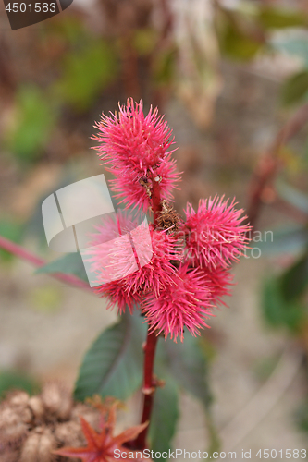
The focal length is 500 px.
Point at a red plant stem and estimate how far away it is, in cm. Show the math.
Position in the image: (150, 338)
Endpoints: (144, 447), (155, 176)
Span in the image = √((155 − 144)² + (447 − 176)²) = 271 px
Physical span ≈ 12.2 cm
Distance from the camera = focal length × physical span ÷ span in the image = 500 × 12.2 ÷ 271 = 22.5 cm
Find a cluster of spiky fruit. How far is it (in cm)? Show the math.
Position in the image: (172, 237)
Endpoints: (124, 106), (192, 334)
Span in the image = √((192 − 124)² + (334 − 106)²) = 238 px
Physical span ≈ 9.3 cm
Distance from the camera = focal length × physical span ÷ span in the image = 500 × 9.3 ÷ 238 = 19.5 cm
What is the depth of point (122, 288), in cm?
19.7
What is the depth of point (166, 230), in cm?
19.5
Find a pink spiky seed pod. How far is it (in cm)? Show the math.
Position in the image: (137, 153)
Endpoints: (124, 106), (151, 204)
Span in the image = √((151 − 124)² + (204 − 106)²) = 102 px
Physical span ≈ 3.9 cm
Distance from the camera = focal length × physical span ÷ span in the image = 500 × 3.9 ÷ 102 = 19.1 cm
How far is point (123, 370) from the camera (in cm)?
28.1
